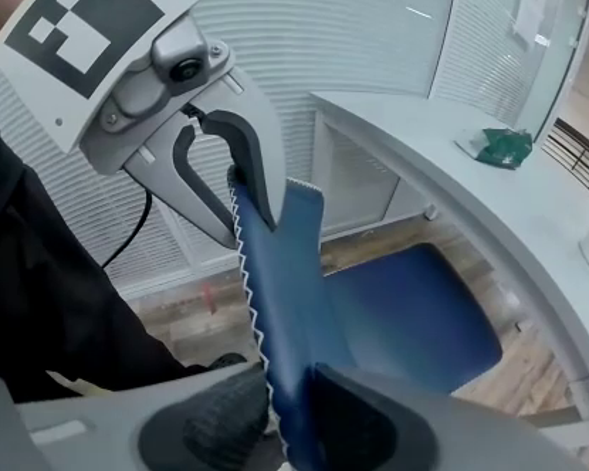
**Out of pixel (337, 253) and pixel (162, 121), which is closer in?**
Pixel (162, 121)

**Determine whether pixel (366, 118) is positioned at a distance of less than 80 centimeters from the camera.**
Yep

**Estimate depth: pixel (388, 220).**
~132.0 centimeters

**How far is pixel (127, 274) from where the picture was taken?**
~84.2 centimeters

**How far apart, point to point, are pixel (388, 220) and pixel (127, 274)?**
~149.7 centimeters

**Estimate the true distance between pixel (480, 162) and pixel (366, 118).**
~25.3 centimeters

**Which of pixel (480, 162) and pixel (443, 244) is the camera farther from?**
Pixel (443, 244)

